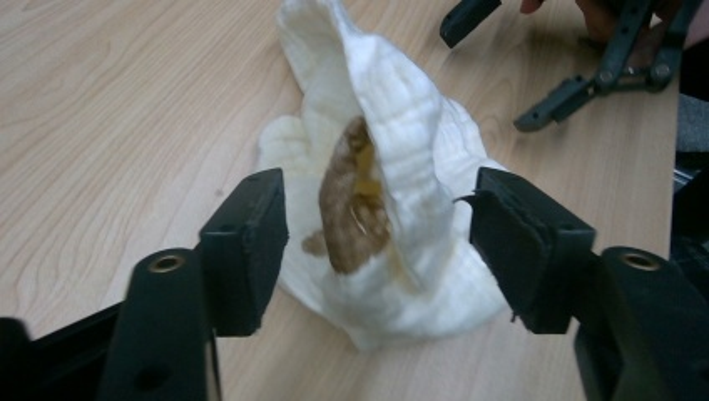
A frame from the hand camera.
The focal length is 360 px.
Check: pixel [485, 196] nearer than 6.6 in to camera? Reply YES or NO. YES
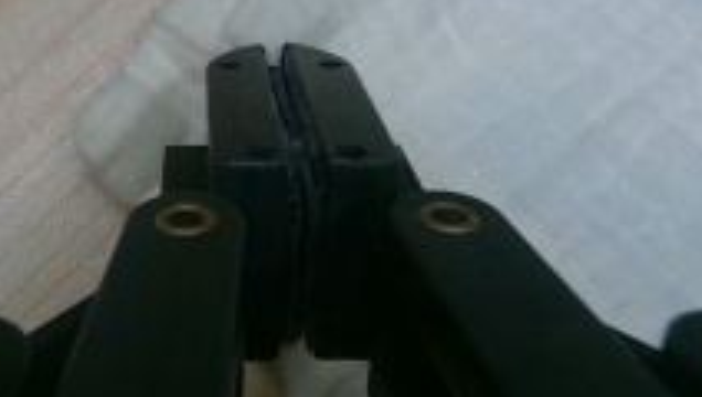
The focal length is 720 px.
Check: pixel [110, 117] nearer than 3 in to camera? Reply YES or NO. NO
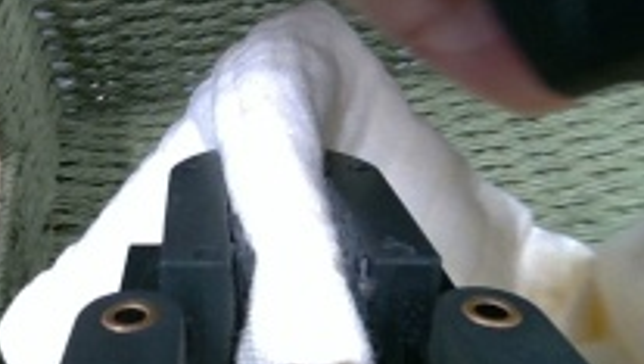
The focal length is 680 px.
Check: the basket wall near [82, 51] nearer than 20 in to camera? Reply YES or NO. YES
